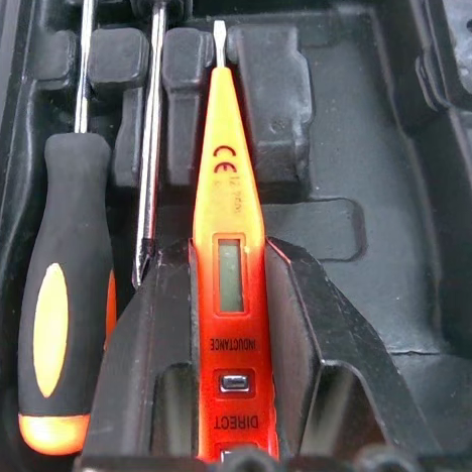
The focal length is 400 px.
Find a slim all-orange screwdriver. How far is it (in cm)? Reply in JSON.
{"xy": [223, 281], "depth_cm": 8.7}
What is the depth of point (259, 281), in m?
0.09
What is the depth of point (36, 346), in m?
0.09
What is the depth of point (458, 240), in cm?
10.0
